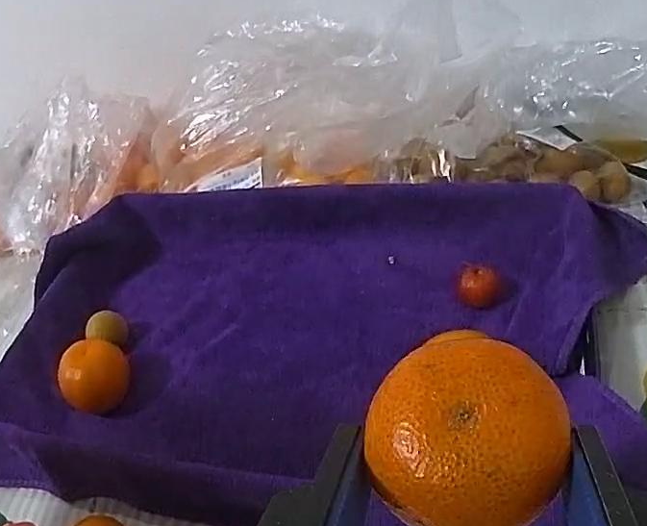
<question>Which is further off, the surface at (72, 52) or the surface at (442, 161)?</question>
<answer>Looks like the surface at (72, 52).</answer>
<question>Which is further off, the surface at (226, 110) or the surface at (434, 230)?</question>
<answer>Looks like the surface at (226, 110).</answer>
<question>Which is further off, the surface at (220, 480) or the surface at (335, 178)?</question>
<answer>Looks like the surface at (335, 178).</answer>
